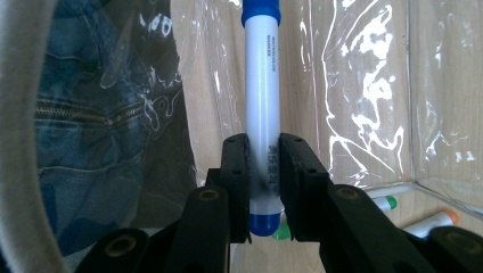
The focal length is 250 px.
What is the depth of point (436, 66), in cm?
24.1
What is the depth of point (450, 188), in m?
0.267
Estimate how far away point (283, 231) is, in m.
0.267
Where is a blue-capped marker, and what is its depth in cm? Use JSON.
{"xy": [260, 17], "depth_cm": 10.7}
